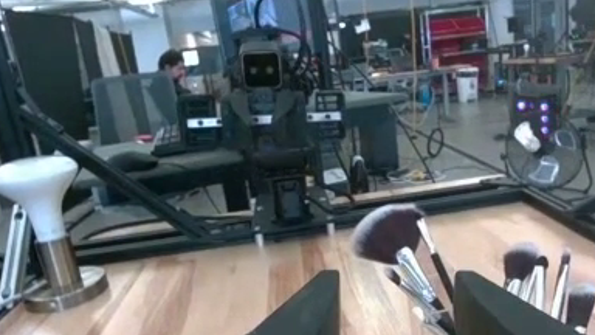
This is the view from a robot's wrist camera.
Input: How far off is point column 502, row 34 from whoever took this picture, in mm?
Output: 4356
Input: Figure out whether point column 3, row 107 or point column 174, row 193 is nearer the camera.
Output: point column 3, row 107
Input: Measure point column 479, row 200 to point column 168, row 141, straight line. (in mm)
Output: 791
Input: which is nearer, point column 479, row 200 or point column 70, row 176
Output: point column 70, row 176
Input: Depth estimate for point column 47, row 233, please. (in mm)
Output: 630
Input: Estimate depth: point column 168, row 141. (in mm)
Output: 1273
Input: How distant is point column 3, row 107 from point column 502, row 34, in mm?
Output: 4396
